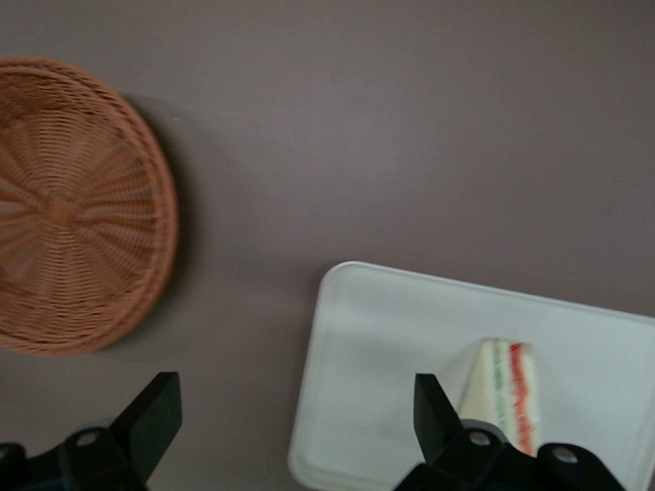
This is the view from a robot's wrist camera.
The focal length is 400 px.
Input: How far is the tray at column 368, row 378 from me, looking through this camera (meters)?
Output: 0.435
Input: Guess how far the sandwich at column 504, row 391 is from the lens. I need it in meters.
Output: 0.405
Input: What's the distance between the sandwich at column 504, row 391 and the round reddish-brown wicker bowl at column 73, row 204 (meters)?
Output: 0.496
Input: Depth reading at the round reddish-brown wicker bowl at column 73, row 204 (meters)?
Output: 0.426
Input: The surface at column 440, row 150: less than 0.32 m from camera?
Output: no
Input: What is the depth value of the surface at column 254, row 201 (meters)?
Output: 0.423
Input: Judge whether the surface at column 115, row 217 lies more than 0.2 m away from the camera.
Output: yes
